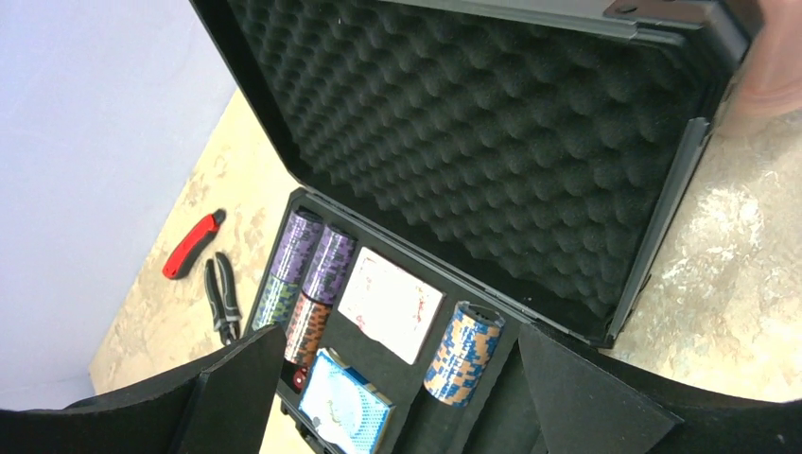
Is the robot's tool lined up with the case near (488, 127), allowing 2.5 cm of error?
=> no
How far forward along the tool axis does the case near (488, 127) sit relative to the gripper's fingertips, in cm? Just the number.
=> 11.1
